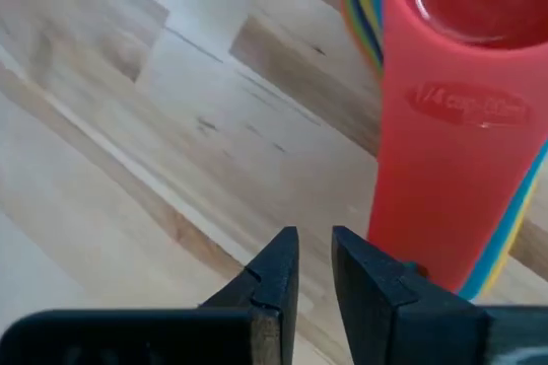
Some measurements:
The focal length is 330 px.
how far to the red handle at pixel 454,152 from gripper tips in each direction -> 32 millimeters to the right / 34 millimeters up / 16 millimeters back.
